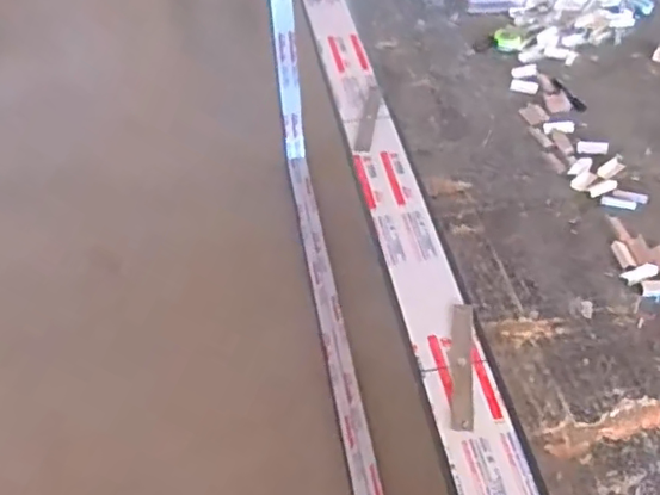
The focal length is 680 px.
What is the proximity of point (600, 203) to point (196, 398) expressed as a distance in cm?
121.7

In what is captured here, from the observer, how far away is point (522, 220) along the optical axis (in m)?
1.351

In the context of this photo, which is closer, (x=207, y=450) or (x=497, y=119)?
(x=497, y=119)

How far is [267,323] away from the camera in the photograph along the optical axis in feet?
7.258

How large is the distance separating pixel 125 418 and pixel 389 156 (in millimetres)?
1306

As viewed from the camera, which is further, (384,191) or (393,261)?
(384,191)

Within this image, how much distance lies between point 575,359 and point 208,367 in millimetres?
1264

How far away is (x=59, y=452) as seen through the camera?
1.789 metres

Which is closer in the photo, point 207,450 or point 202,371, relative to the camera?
point 207,450

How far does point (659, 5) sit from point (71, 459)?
79.56 inches

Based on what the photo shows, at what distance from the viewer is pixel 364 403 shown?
1.900 m

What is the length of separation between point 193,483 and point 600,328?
1.120 metres

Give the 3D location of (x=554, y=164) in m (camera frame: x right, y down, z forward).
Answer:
(0.485, -0.176, 1.458)

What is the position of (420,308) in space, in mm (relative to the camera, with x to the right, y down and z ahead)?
(96, 65, 705)

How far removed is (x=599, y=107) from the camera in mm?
1588

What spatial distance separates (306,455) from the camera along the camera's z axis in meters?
1.771

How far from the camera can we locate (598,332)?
1.126m

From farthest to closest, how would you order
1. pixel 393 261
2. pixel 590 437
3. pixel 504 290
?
pixel 504 290
pixel 590 437
pixel 393 261

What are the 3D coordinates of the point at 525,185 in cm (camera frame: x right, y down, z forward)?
(41.4, -12.7, 142.5)

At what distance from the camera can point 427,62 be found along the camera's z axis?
1808mm

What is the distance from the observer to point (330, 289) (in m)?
2.222

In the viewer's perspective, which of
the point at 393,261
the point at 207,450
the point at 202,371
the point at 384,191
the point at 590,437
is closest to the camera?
the point at 393,261

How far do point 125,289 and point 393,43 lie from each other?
1.217m
